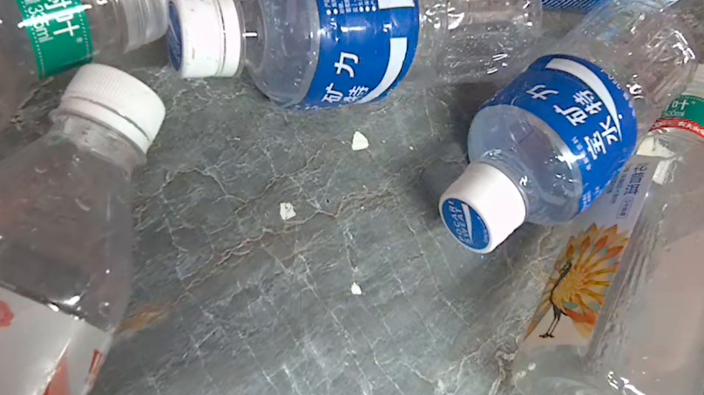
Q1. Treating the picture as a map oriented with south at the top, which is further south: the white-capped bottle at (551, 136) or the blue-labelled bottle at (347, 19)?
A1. the blue-labelled bottle

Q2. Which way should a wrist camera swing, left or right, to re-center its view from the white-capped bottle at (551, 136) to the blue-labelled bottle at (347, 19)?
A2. left

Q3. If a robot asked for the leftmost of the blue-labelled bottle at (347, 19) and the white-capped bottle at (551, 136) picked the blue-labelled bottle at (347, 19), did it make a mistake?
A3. no

